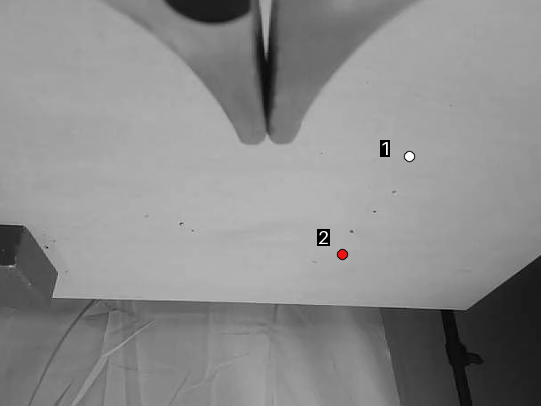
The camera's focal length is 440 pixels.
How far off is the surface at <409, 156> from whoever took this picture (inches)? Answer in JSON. {"result_in": 16.0}
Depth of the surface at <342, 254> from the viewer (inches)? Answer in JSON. {"result_in": 22.1}
